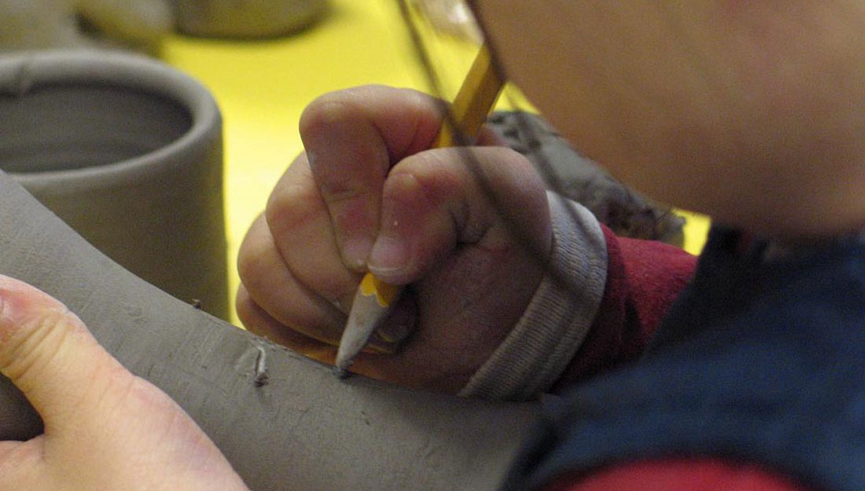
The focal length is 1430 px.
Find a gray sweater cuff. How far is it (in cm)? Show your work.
Position in the image: (551, 311)
Edge pixels: (508, 399), (594, 218)
Apparent size = sqrt((594 - 508)^2 + (399 - 218)^2) = 200 px
Physical size: about 5.1 cm
Distance = focal length * physical size / apparent size = 1430 * 5.1 / 200 = 36.5 cm
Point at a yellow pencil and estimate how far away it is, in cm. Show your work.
Position in the image: (385, 292)
Edge pixels: (338, 372), (489, 51)
Apparent size = sqrt((489 - 338)^2 + (372 - 51)^2) = 355 px
Physical size: about 8.4 cm
Distance = focal length * physical size / apparent size = 1430 * 8.4 / 355 = 33.8 cm
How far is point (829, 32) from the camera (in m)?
0.239
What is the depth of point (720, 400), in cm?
25.9
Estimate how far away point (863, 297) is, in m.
0.261
